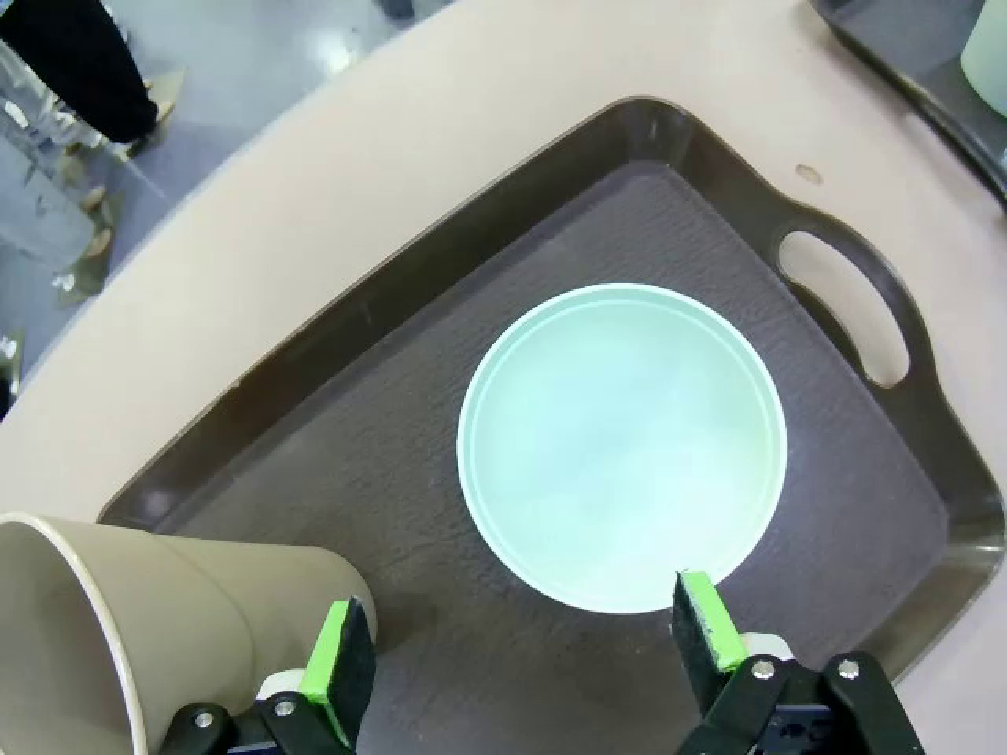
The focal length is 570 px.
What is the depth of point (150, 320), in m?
0.305
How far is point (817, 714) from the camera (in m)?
0.079
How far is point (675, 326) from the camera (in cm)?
20.0
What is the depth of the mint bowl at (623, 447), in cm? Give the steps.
Real span ≈ 11.3 cm
Edges: (476, 523), (767, 369)
Span in the image = √((767 - 476)² + (523 - 369)²) = 329 px
Distance from the camera = focal length · real span / span in the image = 570 · 11.3 / 329 = 19.6 cm
